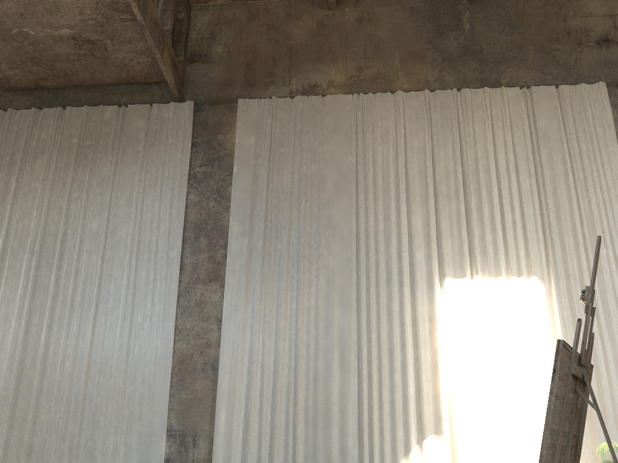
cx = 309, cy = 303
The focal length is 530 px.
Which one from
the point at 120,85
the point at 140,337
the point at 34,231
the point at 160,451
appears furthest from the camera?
the point at 120,85

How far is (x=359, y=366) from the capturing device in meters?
9.56

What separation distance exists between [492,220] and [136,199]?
7.15m

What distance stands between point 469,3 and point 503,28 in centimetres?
101

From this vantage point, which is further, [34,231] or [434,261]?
[34,231]

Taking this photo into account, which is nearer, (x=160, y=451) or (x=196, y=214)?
(x=160, y=451)

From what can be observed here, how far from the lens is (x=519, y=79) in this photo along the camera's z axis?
37.1 ft

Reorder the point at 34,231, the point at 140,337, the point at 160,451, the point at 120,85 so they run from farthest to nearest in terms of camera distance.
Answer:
the point at 120,85 → the point at 34,231 → the point at 140,337 → the point at 160,451

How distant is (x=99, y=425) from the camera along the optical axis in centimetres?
957

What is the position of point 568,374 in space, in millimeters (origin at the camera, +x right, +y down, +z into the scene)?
(1157, 317, 2367)

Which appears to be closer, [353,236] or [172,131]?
[353,236]

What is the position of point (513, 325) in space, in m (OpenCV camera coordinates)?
(3.70, 0.40, 9.60)

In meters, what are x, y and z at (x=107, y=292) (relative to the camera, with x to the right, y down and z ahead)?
(-3.95, -0.21, 10.40)

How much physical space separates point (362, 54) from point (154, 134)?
194 inches

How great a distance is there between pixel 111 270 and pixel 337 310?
15.0ft

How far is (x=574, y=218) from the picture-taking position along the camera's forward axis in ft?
33.0

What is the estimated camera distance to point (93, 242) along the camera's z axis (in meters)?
10.8

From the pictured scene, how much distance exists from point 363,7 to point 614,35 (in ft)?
18.0

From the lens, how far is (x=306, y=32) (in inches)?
477

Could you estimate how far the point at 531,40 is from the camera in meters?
11.6

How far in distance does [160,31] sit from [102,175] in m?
3.12

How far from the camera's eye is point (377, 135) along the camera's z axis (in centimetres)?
1093

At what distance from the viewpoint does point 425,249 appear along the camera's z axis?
1014 centimetres
